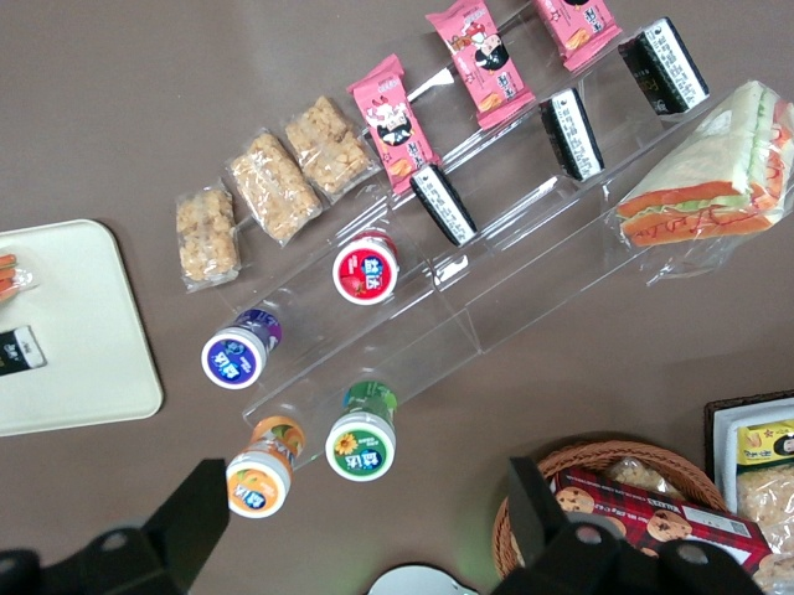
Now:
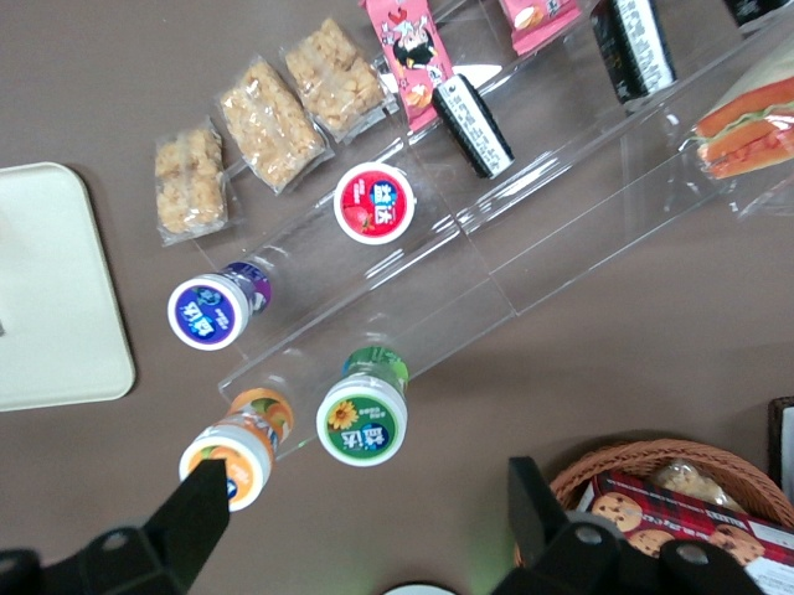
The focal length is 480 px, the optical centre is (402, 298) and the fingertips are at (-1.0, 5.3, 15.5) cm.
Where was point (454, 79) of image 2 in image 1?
[427, 170]
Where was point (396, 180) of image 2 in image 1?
[382, 255]
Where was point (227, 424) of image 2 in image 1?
[255, 450]
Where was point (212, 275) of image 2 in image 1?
[236, 329]
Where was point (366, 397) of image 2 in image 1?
[363, 430]
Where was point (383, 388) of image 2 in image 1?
[376, 422]
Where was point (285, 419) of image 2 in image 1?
[299, 440]
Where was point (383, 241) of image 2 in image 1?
[373, 302]
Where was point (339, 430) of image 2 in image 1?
[343, 455]
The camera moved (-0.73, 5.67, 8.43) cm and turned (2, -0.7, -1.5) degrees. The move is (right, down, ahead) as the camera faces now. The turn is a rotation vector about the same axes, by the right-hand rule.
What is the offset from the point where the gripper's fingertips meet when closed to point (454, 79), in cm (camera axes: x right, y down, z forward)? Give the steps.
In image 1: (427, 170)
Lens distortion: small
Corrected for the turn = (427, 170) rotated by (-2, 0.7, 1.5) degrees = (436, 188)
Shift in y = 188 − 79 = 109 px
Pixels from centre = 188 − 298 = -110 px
Depth = (focal length × move down − pixels from centre × move ahead) / shift = (480 × 5.67 − (-110) × 8.43) / 109 = (2721.6 − (-927.3)) / 109 = 3648.9 / 109 = 33.5 cm
Right of the camera = (x − centre x) × depth / focal length = (454 − 402) × 33.5 / 480 = 3.6 cm
Down from the camera = (y − centre y) × depth / focal length = (79 − 298) × 33.5 / 480 = -15.3 cm
Offset = (right, down, depth) − fingertips = (3.6, -15.3, 33.5) − (-1.0, 5.3, 15.5) = (4.6, -20.6, 18.0) cm
Between the fingers? no
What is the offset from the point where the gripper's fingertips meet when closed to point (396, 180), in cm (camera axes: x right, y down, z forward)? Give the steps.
In image 1: (382, 255)
Lens distortion: small
Corrected for the turn = (382, 255) rotated by (-2, 0.7, 1.5) degrees = (389, 271)
Shift in y = 271 − 180 = 91 px
Pixels from centre = 271 − 298 = -27 px
Depth = (focal length × move down − pixels from centre × move ahead) / shift = (480 × 5.67 − (-27) × 8.43) / 91 = (2721.6 − (-227.61)) / 91 = 2949.21 / 91 = 32.4 cm
Right of the camera = (x − centre x) × depth / focal length = (396 − 402) × 32.4 / 480 = -0.4 cm
Down from the camera = (y − centre y) × depth / focal length = (180 − 298) × 32.4 / 480 = -8.0 cm
Offset = (right, down, depth) − fingertips = (-0.4, -8.0, 32.4) − (-1.0, 5.3, 15.5) = (0.6, -13.3, 16.9) cm
Between the fingers? no
